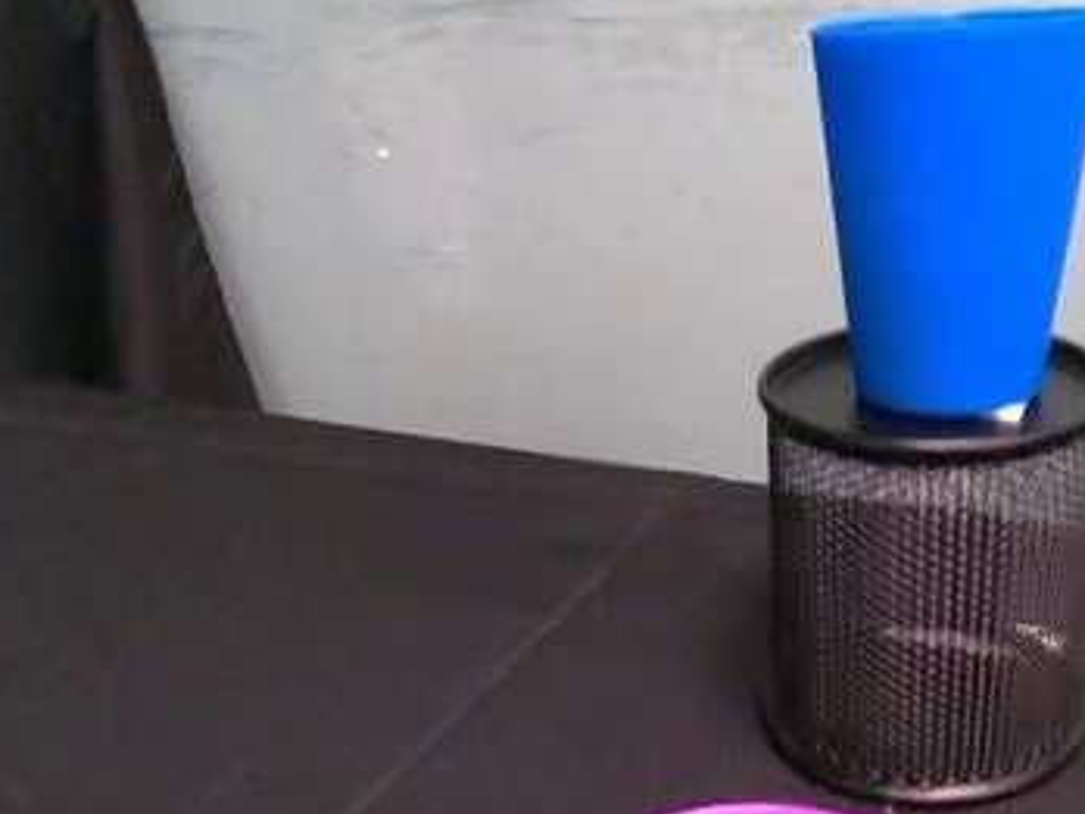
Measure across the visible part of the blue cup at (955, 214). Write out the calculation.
Actual span ≈ 5.0 cm
Edges: (836, 222), (1073, 207)
Apparent span = √((1073 - 836)² + (222 - 207)²) = 237 px
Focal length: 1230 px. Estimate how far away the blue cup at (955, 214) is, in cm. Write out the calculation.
Depth = focal length · actual span / apparent span = 1230 · 5.0 / 237 = 25.9 cm
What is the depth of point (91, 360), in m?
0.904
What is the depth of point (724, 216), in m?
0.746
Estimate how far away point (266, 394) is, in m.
1.025
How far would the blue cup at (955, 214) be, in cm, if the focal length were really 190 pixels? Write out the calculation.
Depth = focal length · actual span / apparent span = 190 · 5.0 / 237 = 4.0 cm
